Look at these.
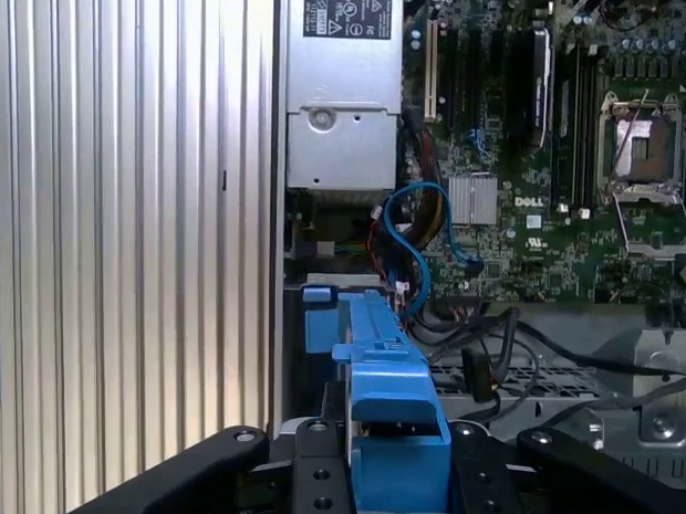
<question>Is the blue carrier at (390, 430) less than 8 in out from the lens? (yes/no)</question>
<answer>yes</answer>
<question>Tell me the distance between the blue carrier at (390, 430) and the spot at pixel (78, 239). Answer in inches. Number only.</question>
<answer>16.4</answer>
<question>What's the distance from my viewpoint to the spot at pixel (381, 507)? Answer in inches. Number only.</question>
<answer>3.9</answer>
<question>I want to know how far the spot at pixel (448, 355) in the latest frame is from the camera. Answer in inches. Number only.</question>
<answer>16.2</answer>
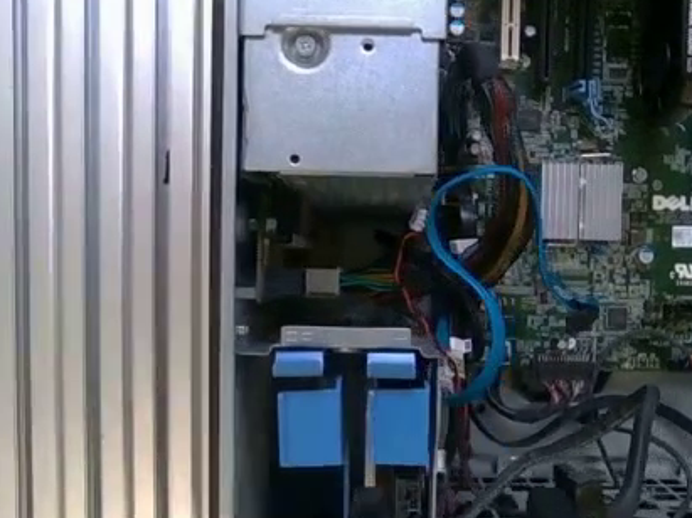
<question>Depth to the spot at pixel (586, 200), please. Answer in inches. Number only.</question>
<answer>13.6</answer>
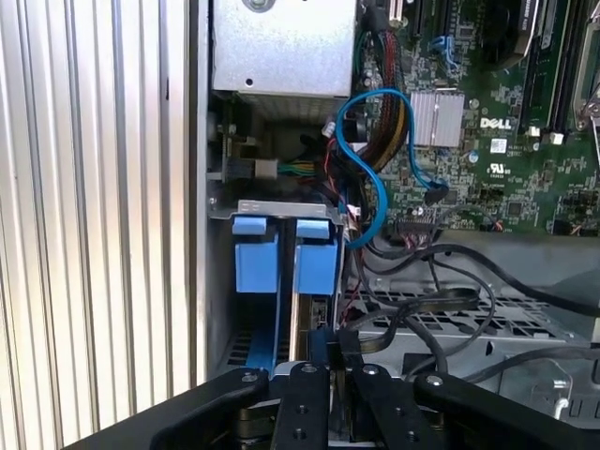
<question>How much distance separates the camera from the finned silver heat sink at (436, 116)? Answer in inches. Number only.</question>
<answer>11.8</answer>
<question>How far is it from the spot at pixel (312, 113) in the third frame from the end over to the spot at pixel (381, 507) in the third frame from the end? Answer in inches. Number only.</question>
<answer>8.2</answer>
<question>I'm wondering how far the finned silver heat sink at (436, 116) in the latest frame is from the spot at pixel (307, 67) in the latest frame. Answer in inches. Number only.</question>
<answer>6.8</answer>
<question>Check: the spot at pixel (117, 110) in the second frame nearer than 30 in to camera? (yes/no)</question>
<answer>yes</answer>
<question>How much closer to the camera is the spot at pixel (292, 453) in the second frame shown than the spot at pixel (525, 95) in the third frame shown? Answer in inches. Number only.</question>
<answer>2.9</answer>
